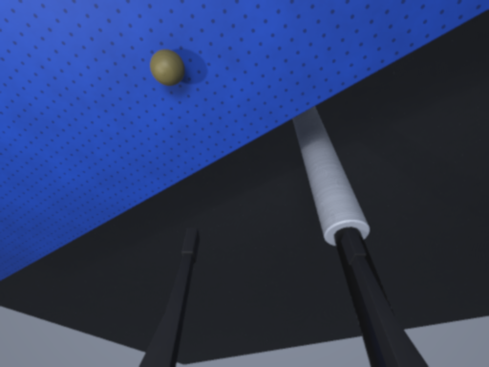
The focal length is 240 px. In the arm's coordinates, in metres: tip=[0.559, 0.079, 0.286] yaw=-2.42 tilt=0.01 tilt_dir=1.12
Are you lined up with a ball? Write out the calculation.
Ball: pixel (167, 67)
Going straight down, the gripper lands at: (259, 78)
Offset right in the image ≈ -0.106 m
Offset up in the image ≈ 0.023 m
Image right, in the arm's axes = (cos(yaw), sin(yaw)) = (cos(-2.42), sin(-2.42)) = (-0.751, -0.661)
Image up, in the arm's axes = (-sin(yaw), cos(yaw)) = (0.661, -0.751)
Move = offset right · image right + offset up · image up = -0.106 · (-0.751, -0.661) + 0.023 · (0.661, -0.751) = (0.095, 0.053) m
Target = tip + move = (0.559, 0.079) + (0.095, 0.053) = (0.654, 0.132) m
Distance to move = √(0.095² + 0.053²) = 0.109 m
Lined up (within 0.02 m)? 0.109 ≥ 0.02, so no
